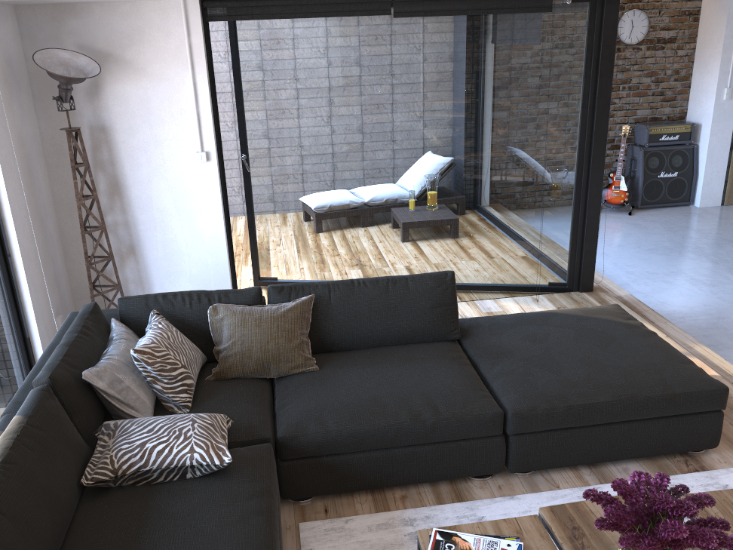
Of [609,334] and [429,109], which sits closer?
[609,334]

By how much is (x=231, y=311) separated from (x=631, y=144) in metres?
6.21

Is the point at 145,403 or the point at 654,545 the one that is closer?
the point at 654,545

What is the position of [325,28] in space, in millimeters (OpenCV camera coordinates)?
(-280, -1679, 4577)

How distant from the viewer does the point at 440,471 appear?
2.83 m

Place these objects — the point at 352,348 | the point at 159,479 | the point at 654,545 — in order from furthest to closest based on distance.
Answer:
the point at 352,348
the point at 159,479
the point at 654,545

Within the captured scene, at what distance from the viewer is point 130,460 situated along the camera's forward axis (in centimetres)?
232

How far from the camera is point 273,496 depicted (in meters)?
2.34

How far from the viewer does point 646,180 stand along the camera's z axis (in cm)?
767

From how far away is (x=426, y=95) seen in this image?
463 cm

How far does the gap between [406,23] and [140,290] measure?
97.8 inches

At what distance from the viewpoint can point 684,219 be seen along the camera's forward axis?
735cm

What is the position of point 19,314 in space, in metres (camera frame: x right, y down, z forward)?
(-1.82, 0.21, 3.49)

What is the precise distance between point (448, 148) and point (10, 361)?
305 centimetres

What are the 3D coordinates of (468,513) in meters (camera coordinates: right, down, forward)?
(0.41, 0.97, 2.70)

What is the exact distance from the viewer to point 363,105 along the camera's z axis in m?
4.72

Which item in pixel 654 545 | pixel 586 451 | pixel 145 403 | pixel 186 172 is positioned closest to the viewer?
pixel 654 545

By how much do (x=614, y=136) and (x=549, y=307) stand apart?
13.1 feet

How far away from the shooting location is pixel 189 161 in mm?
4069

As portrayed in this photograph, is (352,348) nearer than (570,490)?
No

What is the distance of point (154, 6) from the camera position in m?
3.76

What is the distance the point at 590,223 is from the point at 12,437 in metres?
3.87

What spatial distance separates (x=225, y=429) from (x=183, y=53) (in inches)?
91.7
